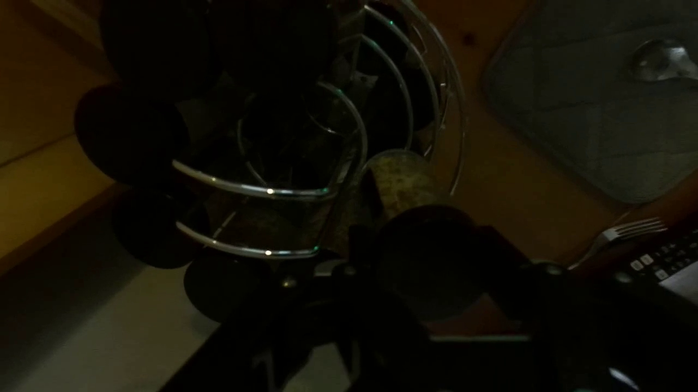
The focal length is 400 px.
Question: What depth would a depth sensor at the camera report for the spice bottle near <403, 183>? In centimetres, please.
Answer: 19.0

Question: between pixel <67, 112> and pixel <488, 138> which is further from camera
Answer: pixel <488, 138>

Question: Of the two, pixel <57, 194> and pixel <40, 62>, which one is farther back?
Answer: pixel <40, 62>

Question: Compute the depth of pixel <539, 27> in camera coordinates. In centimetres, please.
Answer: 32.4

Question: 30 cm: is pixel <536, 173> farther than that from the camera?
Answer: yes

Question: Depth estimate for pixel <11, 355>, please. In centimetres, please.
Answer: 26.6

